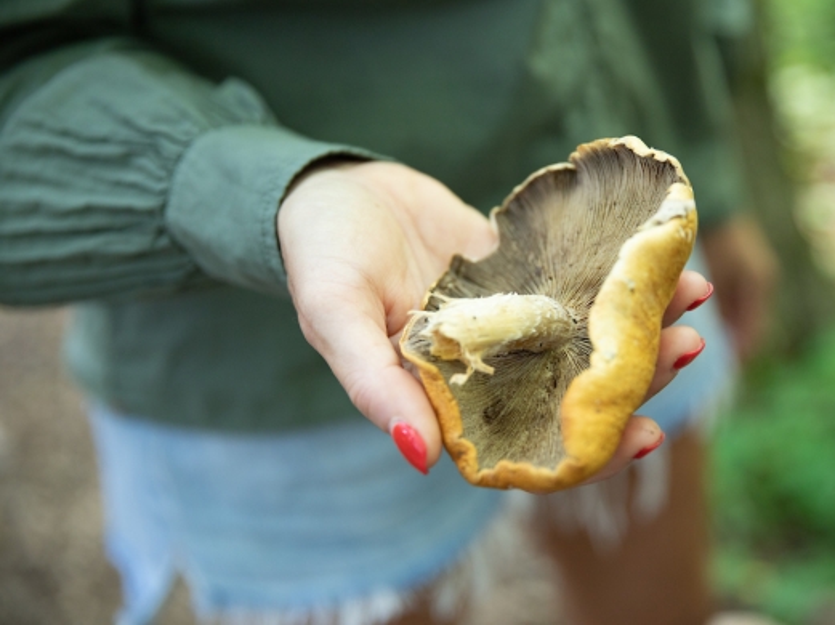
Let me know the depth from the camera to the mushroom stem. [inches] 16 in
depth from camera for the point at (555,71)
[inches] 21 in
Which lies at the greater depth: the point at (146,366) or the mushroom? The point at (146,366)
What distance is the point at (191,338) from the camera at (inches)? 20 in
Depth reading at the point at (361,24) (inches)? 20 in
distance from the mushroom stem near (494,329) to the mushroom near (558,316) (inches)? 1 in
